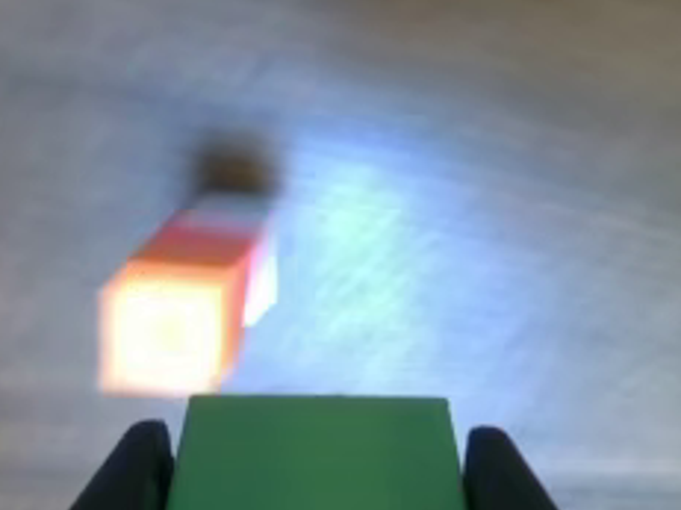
### Where along the depth axis is the spot at pixel x=523, y=172, counting from the camera? Round it.
Approximately 28 cm.

### Checking: how far is the tabletop at x=361, y=269 from my camera right now? Round it.
I'd estimate 29 cm.

### What's the distance to the spot at pixel x=84, y=92 from the camera position? Round it.
It's roughly 28 cm from the lens.

